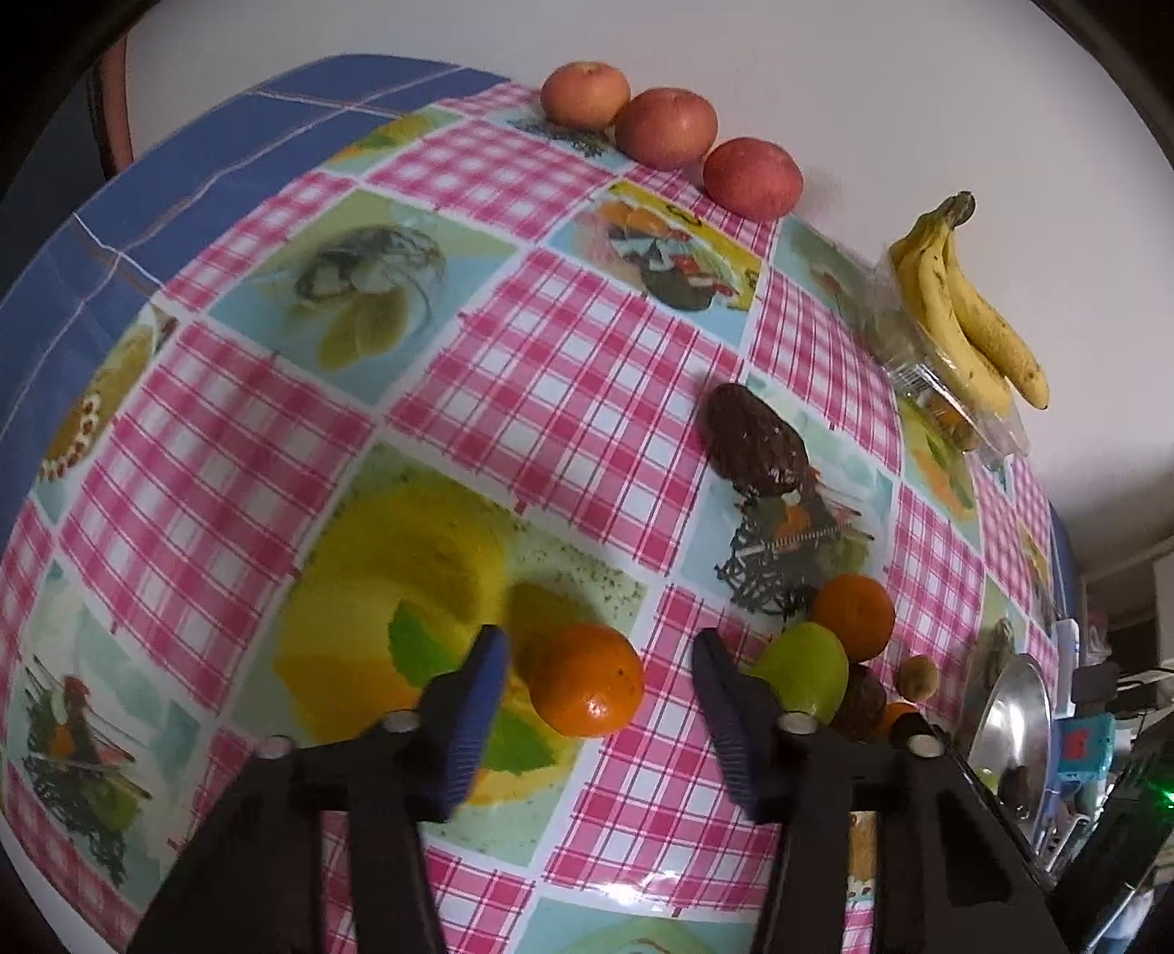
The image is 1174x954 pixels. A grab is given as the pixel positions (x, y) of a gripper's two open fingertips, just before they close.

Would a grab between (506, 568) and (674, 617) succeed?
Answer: No

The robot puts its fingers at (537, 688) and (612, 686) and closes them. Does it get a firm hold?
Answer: No

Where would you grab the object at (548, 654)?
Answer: [[558, 766], [591, 594]]

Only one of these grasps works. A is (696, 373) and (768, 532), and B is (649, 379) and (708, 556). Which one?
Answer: A

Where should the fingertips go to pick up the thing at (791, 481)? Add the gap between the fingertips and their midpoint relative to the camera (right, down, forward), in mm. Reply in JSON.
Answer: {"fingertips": [[746, 542], [751, 381]], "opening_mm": 84, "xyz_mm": [69, -28, 190]}

